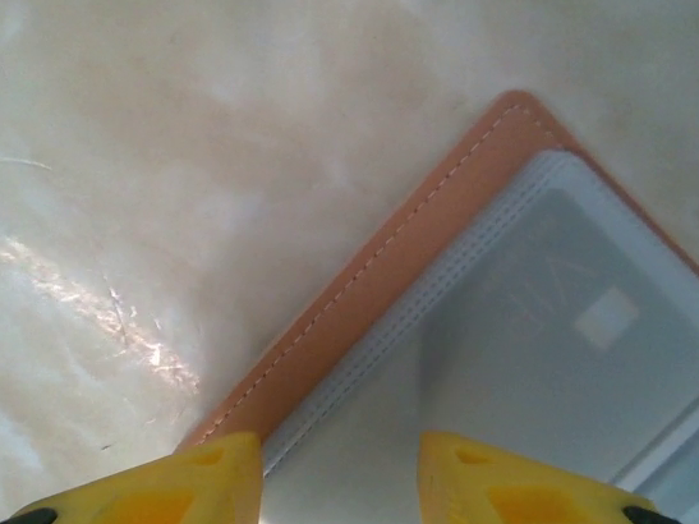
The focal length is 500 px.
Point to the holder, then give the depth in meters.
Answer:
[440,242], 0.102 meters

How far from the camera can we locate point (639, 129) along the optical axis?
102 millimetres

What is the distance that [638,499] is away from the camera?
6.7 centimetres

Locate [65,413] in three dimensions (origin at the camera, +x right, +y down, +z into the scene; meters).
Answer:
(-0.062, 0.033, 0.106)

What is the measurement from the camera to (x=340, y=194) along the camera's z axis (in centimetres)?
10.2

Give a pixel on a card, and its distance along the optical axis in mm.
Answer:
[529, 338], 100 mm

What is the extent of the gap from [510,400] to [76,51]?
111 mm

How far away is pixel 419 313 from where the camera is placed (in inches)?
3.91

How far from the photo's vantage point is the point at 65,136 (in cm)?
9.9

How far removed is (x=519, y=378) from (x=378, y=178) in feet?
0.16

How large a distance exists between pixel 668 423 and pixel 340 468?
0.07m

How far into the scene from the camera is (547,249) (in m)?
0.10

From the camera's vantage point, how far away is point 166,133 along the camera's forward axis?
0.10 m

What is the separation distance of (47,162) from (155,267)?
30mm

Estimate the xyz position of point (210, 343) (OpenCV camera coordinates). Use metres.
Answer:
(-0.029, 0.017, 0.105)

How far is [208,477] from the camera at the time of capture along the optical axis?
7.1 centimetres
